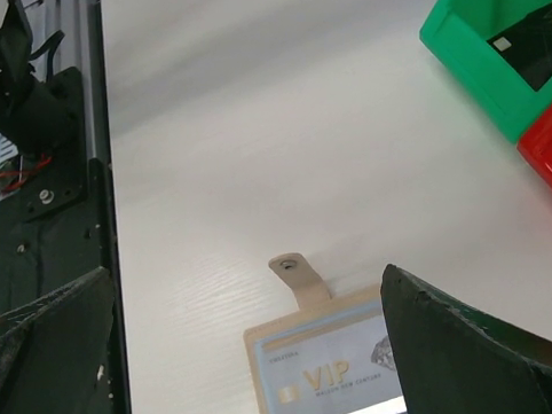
**Question:** At what distance from the camera does point column 417, row 274 appear in m? Tell me briefly.
**Answer:** 0.281 m, roughly.

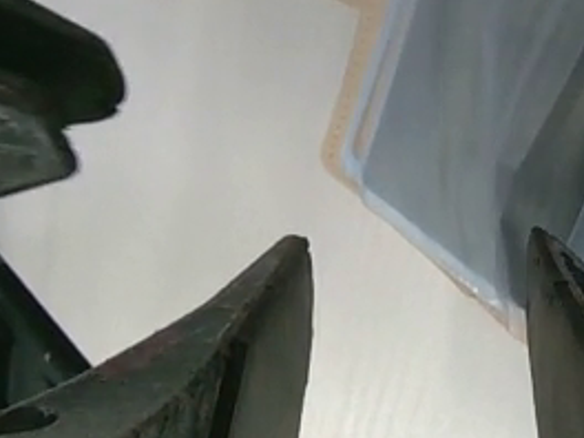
**Question:** At what distance from the camera does point column 222, row 315 appear in m? Tell me briefly.
**Answer:** 0.109 m, roughly.

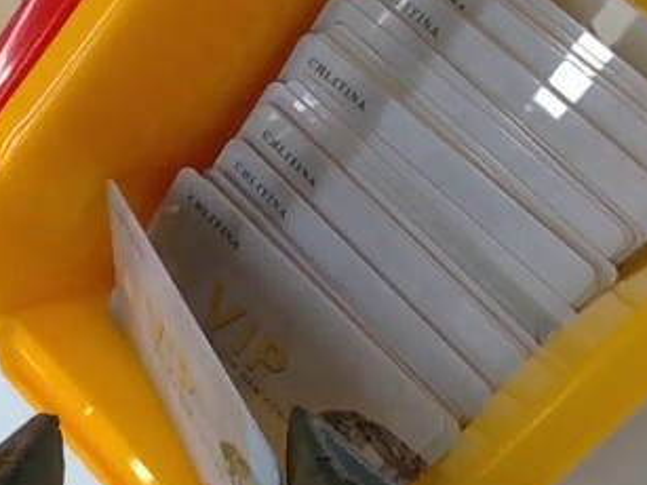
**Question:** At what distance from the camera does point column 9, row 372 appear in m? Tell me briefly.
**Answer:** 0.198 m, roughly.

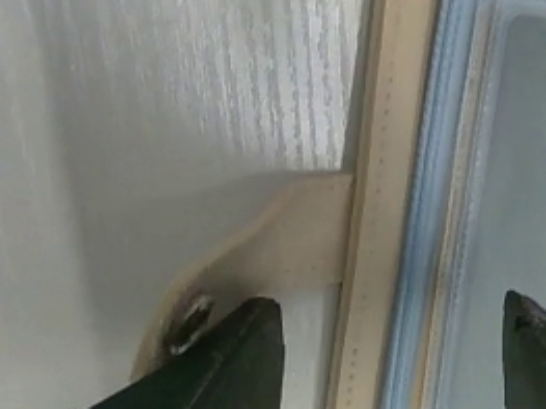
**Question:** At what distance from the camera does point column 335, row 397 appear in m? Tell me briefly.
**Answer:** 0.166 m, roughly.

